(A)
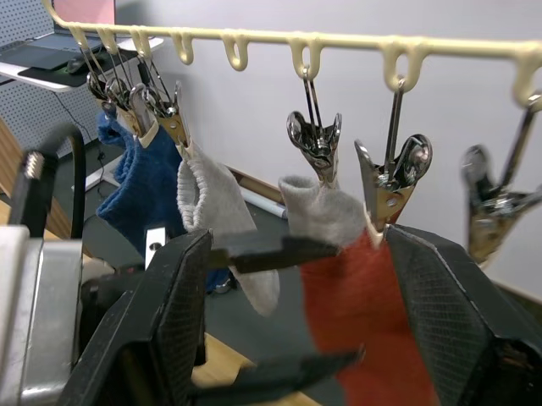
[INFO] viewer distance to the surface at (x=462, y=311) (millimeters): 66
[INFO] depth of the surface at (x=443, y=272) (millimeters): 73
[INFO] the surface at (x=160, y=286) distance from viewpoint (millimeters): 71
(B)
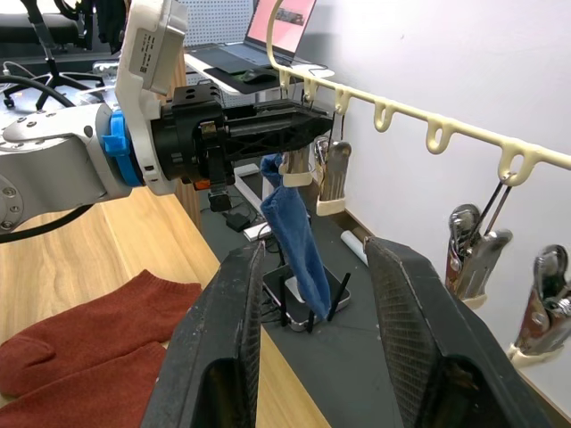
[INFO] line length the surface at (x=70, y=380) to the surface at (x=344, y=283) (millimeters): 802
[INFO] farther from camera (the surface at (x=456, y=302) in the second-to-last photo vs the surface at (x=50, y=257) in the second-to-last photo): surface at (x=50, y=257) in the second-to-last photo
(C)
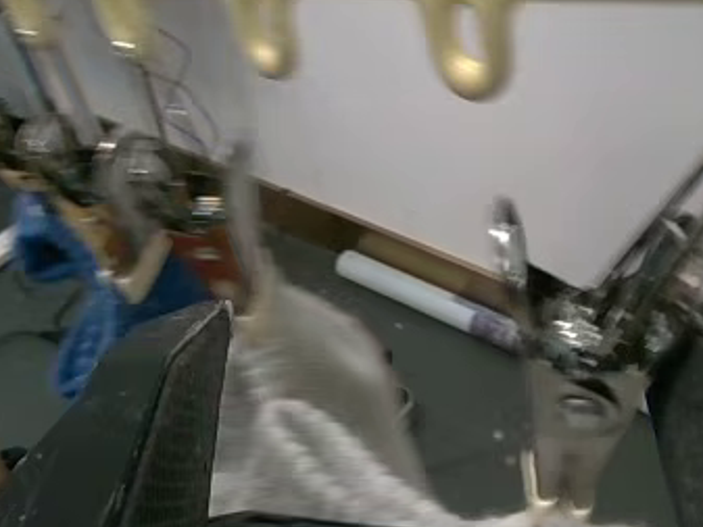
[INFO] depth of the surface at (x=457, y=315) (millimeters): 1037
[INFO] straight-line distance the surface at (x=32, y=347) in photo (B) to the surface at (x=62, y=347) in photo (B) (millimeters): 23
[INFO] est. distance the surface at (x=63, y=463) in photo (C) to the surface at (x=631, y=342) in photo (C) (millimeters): 64
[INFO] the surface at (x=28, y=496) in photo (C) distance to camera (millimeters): 66
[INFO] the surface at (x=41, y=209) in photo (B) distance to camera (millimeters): 226
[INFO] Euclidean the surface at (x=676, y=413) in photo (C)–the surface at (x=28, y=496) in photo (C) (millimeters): 67
